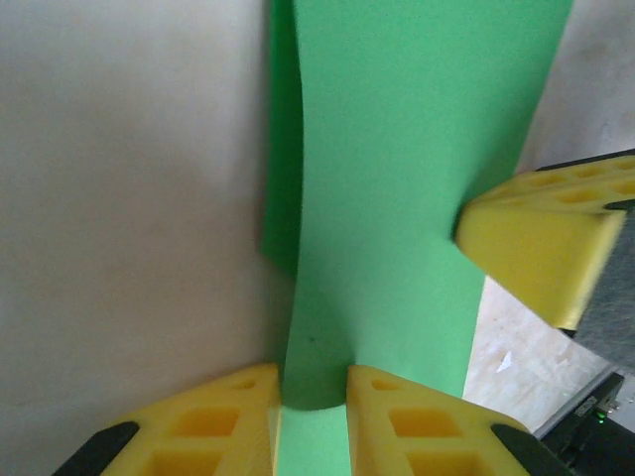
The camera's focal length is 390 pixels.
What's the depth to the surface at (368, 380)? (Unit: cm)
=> 8.2
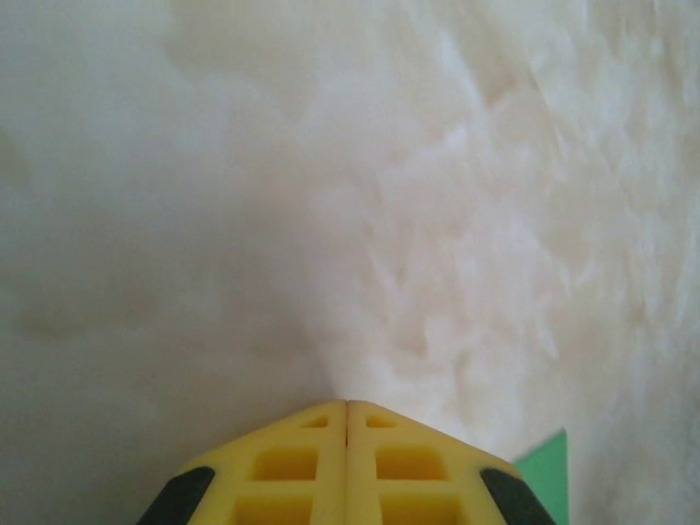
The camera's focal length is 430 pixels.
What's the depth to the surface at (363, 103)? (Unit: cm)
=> 9.9
